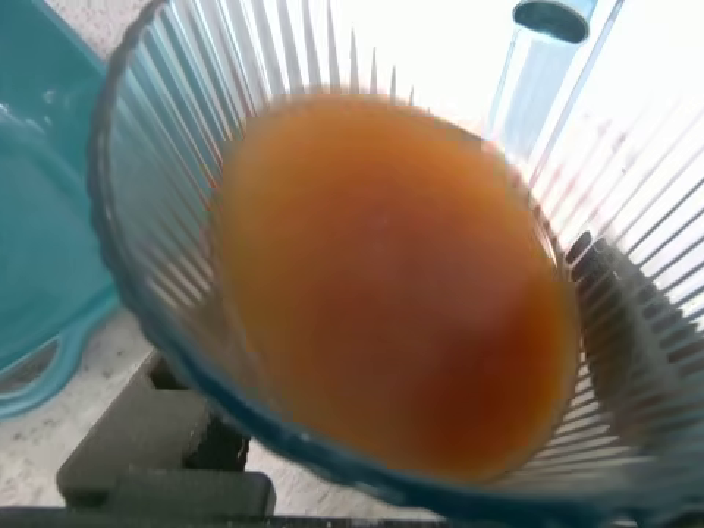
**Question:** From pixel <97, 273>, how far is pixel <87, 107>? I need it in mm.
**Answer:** around 93 millimeters

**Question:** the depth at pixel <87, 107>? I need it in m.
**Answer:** around 0.267 meters

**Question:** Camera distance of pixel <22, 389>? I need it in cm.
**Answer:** around 19.1 centimeters

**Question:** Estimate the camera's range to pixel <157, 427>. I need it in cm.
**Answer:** around 7.5 centimeters

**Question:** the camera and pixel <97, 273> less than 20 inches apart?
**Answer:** yep

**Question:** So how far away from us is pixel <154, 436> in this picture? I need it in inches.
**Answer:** around 2.9 inches

